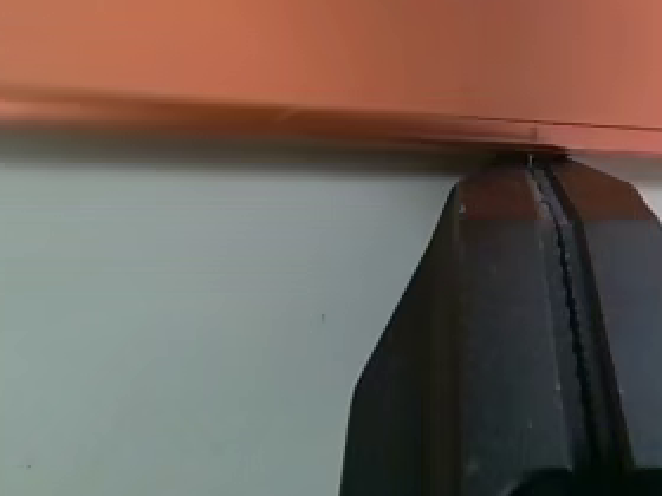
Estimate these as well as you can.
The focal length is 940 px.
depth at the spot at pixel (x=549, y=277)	7.0 centimetres
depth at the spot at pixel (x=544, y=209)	7.5 centimetres
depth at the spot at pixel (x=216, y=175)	9.3 centimetres
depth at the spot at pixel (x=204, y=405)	9.4 centimetres
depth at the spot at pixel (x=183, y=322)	9.4 centimetres
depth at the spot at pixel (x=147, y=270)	9.4 centimetres
